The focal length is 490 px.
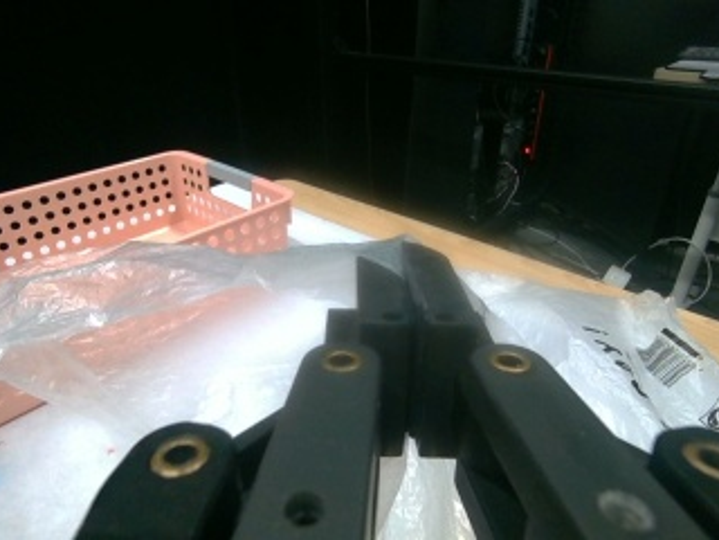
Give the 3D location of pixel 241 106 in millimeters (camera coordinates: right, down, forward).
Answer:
(-330, -457, 1366)

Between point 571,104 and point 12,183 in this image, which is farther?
point 571,104

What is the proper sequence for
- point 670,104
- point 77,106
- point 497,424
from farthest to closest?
point 77,106, point 670,104, point 497,424

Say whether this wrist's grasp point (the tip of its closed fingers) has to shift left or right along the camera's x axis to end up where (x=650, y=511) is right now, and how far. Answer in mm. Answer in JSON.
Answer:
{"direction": "right", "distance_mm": 19}

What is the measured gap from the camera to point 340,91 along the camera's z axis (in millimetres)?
1526

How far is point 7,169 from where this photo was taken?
952mm

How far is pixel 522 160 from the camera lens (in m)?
1.965

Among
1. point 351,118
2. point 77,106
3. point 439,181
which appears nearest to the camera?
point 77,106

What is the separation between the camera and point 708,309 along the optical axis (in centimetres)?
153.1

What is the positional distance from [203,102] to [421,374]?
133.4 centimetres

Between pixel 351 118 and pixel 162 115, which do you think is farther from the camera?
pixel 351 118

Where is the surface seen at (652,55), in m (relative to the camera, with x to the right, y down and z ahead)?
(0.971, -0.711, 1.606)

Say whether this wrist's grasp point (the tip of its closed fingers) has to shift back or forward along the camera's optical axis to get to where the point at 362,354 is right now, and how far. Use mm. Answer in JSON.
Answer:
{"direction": "back", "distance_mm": 39}

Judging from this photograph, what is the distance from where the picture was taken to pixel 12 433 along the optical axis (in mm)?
304

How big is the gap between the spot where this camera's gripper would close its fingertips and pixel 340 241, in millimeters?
408

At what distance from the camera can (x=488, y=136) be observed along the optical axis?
1.917 meters

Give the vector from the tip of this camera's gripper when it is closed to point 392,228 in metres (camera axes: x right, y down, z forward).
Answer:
(0.030, -0.055, 0.463)

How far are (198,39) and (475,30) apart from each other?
3.070 feet

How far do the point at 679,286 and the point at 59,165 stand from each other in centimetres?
171.8

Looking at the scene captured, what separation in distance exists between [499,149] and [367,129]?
62.9cm

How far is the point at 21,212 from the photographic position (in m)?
0.446

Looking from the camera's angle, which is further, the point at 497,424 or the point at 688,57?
the point at 688,57

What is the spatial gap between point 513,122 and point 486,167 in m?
0.201

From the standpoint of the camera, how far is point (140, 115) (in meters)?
1.136

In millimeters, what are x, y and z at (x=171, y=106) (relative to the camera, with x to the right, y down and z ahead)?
(-462, -401, 1198)

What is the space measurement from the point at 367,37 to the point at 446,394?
156.1 centimetres

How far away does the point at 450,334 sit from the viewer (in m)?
0.079
